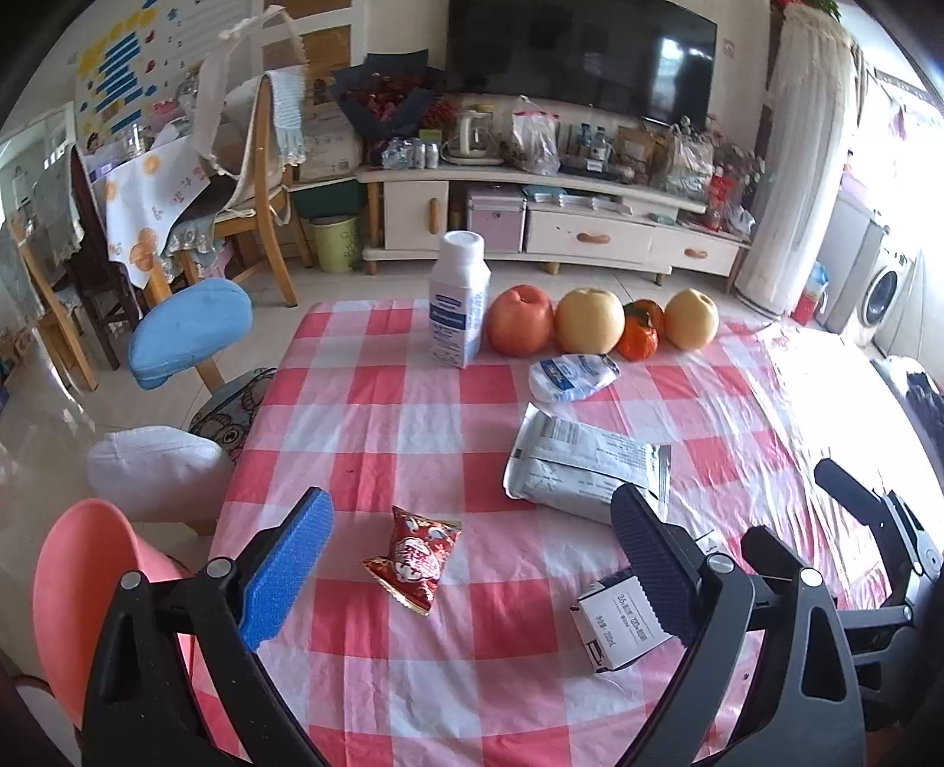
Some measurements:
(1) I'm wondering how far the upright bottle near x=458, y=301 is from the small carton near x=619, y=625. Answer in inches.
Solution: 11 in
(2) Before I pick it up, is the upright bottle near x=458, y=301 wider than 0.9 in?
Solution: Yes
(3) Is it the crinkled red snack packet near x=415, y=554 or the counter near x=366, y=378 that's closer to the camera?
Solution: The crinkled red snack packet
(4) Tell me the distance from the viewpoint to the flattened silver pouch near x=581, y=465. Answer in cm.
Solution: 27 cm
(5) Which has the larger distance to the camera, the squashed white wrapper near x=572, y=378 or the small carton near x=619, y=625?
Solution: The squashed white wrapper
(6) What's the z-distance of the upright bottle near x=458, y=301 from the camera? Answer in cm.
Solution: 33 cm
